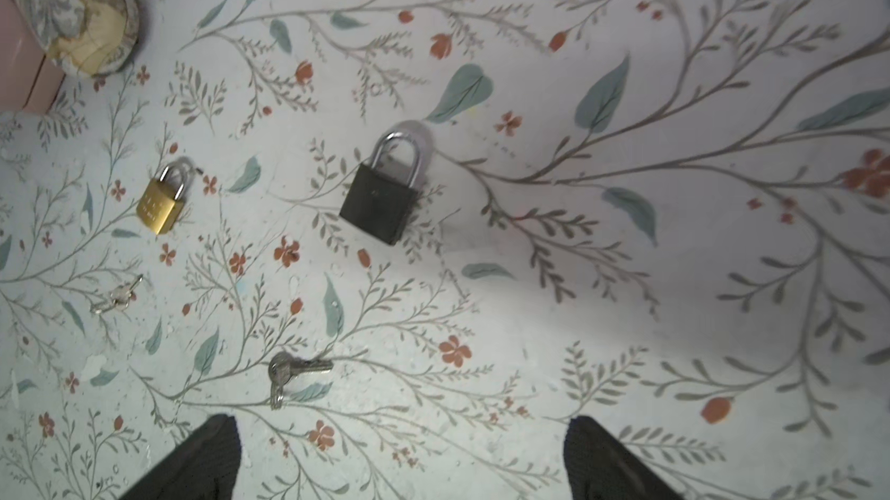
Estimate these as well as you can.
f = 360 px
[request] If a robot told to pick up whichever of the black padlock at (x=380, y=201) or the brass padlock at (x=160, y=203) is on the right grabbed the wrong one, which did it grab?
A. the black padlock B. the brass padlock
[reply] B. the brass padlock
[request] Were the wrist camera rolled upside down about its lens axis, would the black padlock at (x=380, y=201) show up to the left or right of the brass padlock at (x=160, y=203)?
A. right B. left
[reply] B. left
